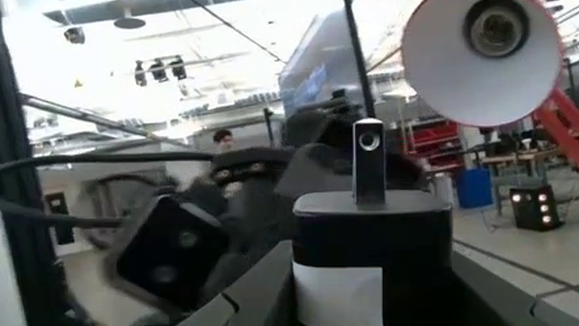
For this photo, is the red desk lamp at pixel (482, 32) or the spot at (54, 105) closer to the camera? The red desk lamp at pixel (482, 32)
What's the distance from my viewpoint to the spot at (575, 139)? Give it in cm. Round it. 43 centimeters
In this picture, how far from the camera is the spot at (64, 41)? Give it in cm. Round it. 415 centimeters
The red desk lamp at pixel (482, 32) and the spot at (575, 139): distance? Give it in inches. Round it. 7 inches
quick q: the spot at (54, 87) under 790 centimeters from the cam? Yes
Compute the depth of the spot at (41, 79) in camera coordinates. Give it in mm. 4187 millimeters
